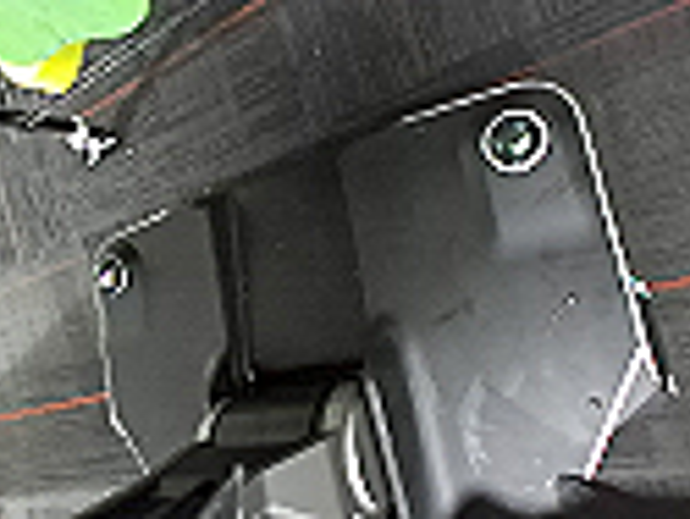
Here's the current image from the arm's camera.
Question: Checking: how far is the surface at column 41, row 322 from my camera right now?
Options: 87.2 inches | 165.5 inches | 45.9 inches | 314.3 inches
Answer: 45.9 inches

Question: Looking at this photo, would you say the surface at column 229, row 229 is nearer to the camera than the surface at column 223, row 85?
Options: Yes | No
Answer: Yes

Question: Depth estimate for the surface at column 576, row 367, please.
Options: 67.6 inches | 138.0 inches | 16.2 inches | 33.1 inches
Answer: 16.2 inches

Question: Who's farther from the camera here, the surface at column 328, row 405 or the surface at column 157, row 201?
Options: the surface at column 328, row 405 | the surface at column 157, row 201
Answer: the surface at column 157, row 201

Question: If I drew a straight line from the surface at column 157, row 201 to the surface at column 41, row 322, how long would it be?
Options: 10.4 inches | 19.8 inches | 37.6 inches
Answer: 19.8 inches

Question: From the camera, how far is the surface at column 201, row 367?
Options: 23.4 inches | 37.0 inches
Answer: 23.4 inches

Question: What's the length of the vector from the surface at column 576, row 367 to the surface at column 223, row 85?
Options: 62.9 inches | 29.6 inches | 134.0 inches
Answer: 29.6 inches

